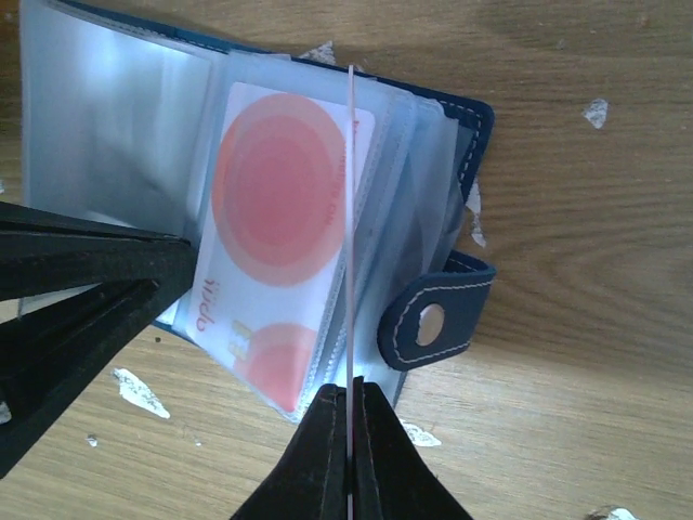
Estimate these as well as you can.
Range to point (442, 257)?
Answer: 0.123 metres
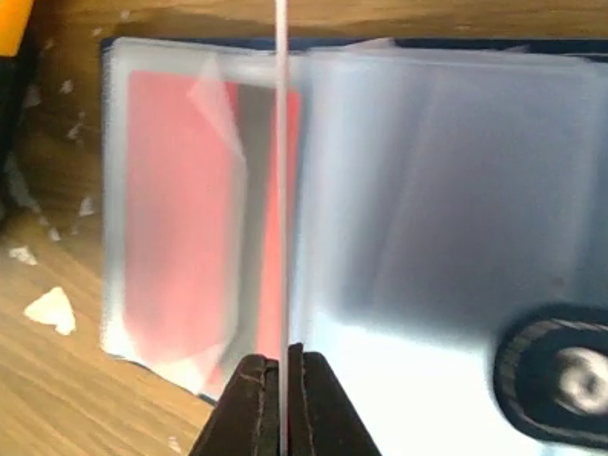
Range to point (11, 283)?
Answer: 0.244 metres
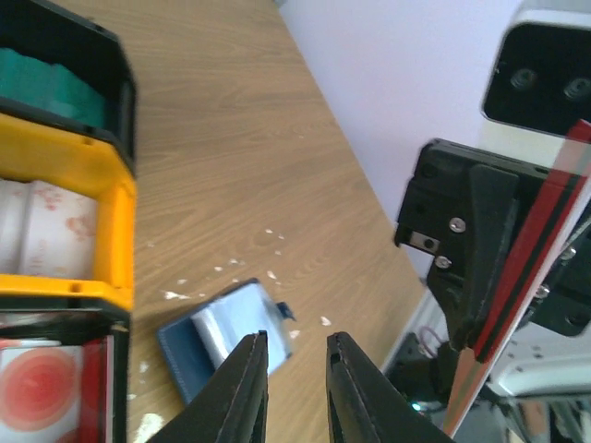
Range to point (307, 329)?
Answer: 0.479 metres
